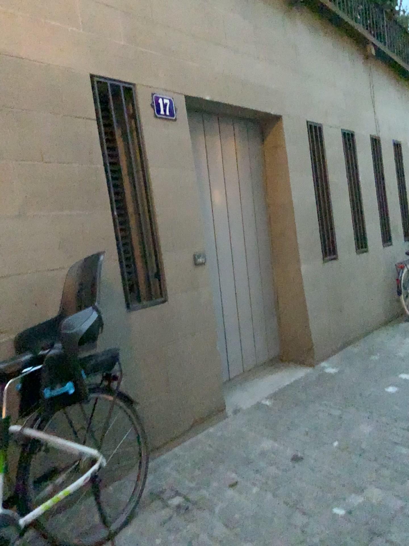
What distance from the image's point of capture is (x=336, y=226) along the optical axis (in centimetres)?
494

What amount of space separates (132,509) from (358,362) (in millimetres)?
2773

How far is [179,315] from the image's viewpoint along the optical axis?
308 cm

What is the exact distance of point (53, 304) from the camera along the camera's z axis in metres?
2.37

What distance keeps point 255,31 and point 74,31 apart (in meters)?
2.01

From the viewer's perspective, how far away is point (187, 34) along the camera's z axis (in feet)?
11.0

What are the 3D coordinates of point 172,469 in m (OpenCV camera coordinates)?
(-0.18, 1.18, 2.64)

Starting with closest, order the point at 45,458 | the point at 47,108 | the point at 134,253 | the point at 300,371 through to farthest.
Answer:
the point at 45,458 → the point at 47,108 → the point at 134,253 → the point at 300,371

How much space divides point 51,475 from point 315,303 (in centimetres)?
308

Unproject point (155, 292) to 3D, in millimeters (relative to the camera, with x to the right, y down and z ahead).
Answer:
(-318, 166, 2992)

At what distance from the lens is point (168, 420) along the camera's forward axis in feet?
9.61

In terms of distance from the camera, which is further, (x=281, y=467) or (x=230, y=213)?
(x=230, y=213)

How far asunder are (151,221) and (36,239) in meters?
0.84

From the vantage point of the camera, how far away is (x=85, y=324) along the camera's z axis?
203cm

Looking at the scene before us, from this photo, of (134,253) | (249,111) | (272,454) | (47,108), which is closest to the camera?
(47,108)

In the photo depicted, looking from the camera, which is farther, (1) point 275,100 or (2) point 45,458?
(1) point 275,100

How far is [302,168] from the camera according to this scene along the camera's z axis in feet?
14.6

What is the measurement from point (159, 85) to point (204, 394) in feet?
7.11

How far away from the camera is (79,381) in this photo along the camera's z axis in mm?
2025

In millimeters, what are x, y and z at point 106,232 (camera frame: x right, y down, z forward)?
(-575, -204, 2680)

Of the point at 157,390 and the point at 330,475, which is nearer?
the point at 330,475

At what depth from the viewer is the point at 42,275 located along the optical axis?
2.34 metres

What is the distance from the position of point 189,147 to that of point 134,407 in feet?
6.10
